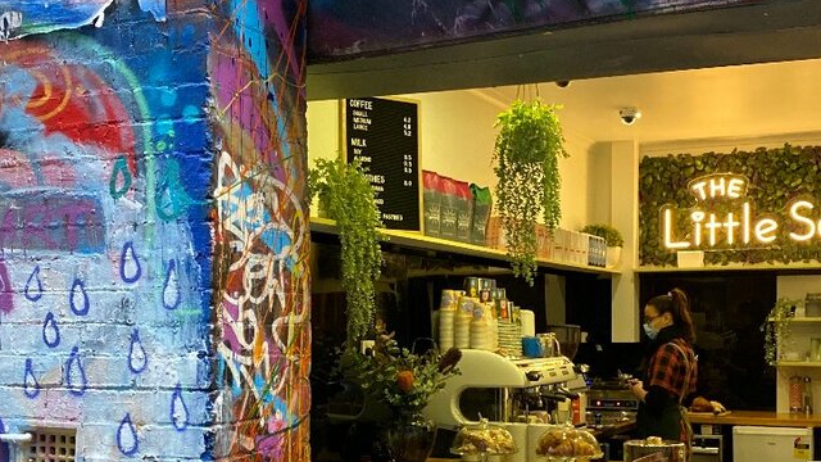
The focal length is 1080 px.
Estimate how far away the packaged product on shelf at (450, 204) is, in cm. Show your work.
Edges: (449, 178), (448, 239)
True size ≈ 34.2 cm
Size in the image = √((449 − 448)² + (239 − 178)²) = 61 px
Distance = focal length × true size / size in the image = 1080 × 34.2 / 61 = 605.5 cm
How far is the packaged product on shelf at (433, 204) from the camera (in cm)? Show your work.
Edges: (432, 171), (433, 237)
True size ≈ 35.9 cm
Size in the image = √((433 − 432)² + (237 − 171)²) = 66 px
Distance = focal length × true size / size in the image = 1080 × 35.9 / 66 = 587.5 cm
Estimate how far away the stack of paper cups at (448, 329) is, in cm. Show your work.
Edges: (447, 308), (445, 350)
True size ≈ 23.4 cm
Size in the image = √((447 − 445)² + (350 − 308)²) = 42 px
Distance = focal length × true size / size in the image = 1080 × 23.4 / 42 = 601.7 cm
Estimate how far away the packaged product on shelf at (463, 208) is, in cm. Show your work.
Edges: (464, 182), (465, 242)
True size ≈ 34.6 cm
Size in the image = √((465 − 464)² + (242 − 182)²) = 60 px
Distance = focal length × true size / size in the image = 1080 × 34.6 / 60 = 622.8 cm
